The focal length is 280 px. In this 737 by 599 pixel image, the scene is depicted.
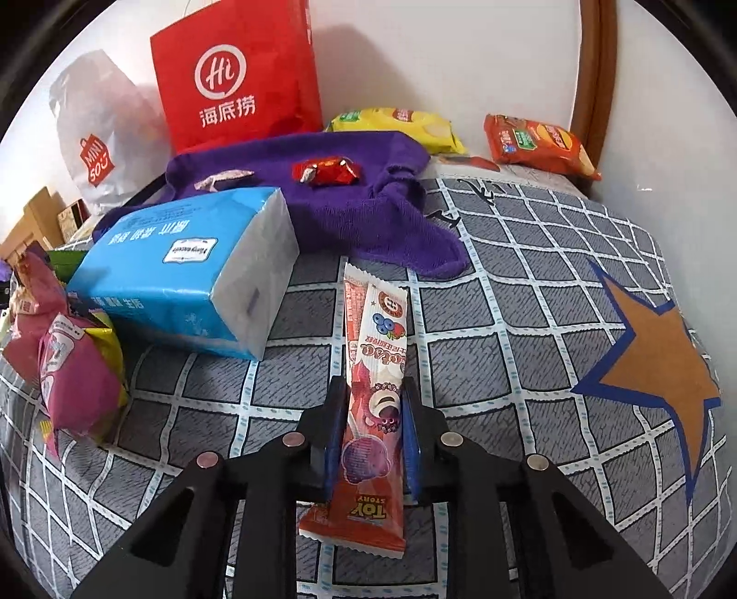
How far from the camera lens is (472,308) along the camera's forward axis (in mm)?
149

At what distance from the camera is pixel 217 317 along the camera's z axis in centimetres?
10.0

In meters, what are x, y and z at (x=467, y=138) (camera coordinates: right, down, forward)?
(0.159, -0.298, 0.398)

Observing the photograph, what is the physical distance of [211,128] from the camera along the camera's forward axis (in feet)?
0.957

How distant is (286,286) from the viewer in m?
0.164

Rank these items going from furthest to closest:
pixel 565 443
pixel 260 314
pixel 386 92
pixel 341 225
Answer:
pixel 386 92
pixel 341 225
pixel 260 314
pixel 565 443

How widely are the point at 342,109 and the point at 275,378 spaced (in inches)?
17.39

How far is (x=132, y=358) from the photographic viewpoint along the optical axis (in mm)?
132

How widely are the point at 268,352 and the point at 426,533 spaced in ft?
0.365

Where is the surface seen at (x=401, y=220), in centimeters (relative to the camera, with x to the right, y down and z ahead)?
(1.6, -5.5, 16.1)

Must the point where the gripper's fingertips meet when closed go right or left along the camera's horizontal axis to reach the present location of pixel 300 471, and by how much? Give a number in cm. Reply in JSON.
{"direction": "left", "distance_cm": 2.1}

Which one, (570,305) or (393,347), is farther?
(570,305)

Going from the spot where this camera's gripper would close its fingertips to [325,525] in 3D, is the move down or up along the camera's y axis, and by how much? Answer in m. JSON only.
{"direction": "down", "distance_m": 0.035}

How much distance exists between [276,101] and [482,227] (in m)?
0.299

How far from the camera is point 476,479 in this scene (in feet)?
0.197

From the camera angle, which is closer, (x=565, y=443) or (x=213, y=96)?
(x=565, y=443)

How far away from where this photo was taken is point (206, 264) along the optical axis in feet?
0.326

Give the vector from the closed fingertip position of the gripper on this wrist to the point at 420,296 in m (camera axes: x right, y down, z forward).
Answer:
(0.025, -0.046, 0.029)

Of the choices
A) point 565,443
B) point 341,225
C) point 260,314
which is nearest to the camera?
point 565,443

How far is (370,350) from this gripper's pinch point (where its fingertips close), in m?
0.024

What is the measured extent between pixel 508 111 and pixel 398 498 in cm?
53.5

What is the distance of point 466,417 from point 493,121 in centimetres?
43.5

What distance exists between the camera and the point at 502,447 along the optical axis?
10.0cm

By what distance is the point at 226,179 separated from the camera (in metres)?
0.246

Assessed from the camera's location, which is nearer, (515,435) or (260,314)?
(515,435)

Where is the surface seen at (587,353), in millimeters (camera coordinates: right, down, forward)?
(120, 22, 126)

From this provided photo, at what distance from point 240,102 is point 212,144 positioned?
80mm
